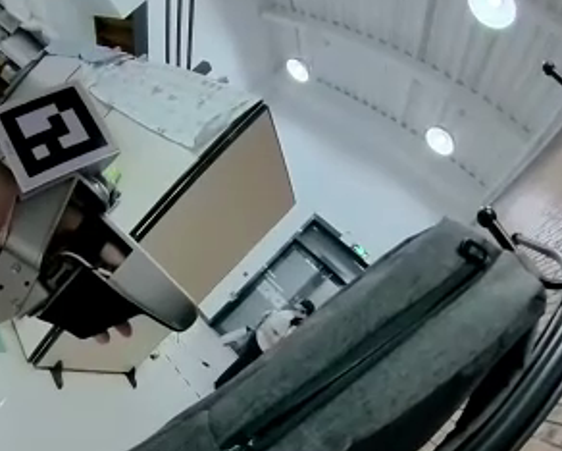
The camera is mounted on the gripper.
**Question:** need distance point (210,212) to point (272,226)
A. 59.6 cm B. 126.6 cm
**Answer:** A. 59.6 cm

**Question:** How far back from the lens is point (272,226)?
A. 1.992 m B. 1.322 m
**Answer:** A. 1.992 m

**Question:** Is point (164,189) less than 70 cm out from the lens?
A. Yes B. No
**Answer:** B. No

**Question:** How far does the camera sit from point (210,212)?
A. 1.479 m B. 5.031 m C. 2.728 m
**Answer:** A. 1.479 m

